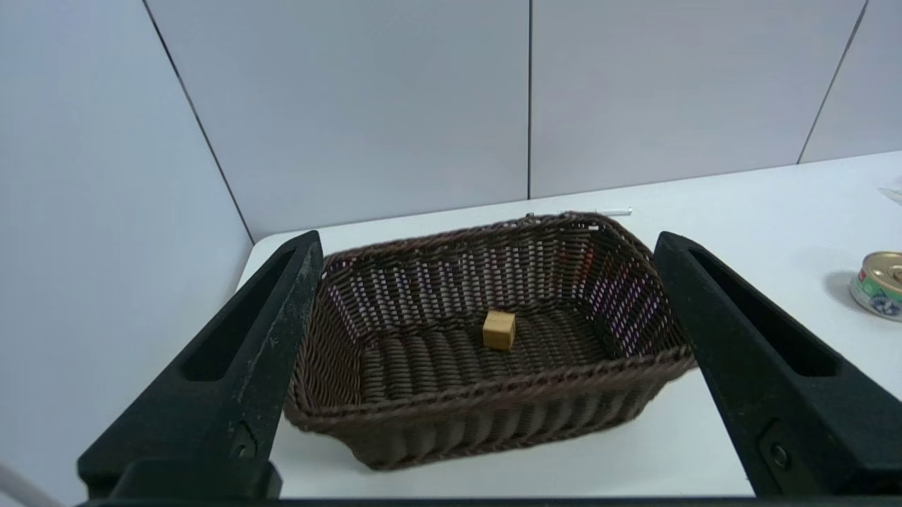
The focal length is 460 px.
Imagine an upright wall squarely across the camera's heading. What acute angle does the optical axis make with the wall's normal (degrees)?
39 degrees.
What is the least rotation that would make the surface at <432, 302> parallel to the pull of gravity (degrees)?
19 degrees.
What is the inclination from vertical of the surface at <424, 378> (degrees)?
87 degrees.
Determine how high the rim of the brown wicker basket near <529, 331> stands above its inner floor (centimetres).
9.9cm.
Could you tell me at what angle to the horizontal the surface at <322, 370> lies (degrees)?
79 degrees.
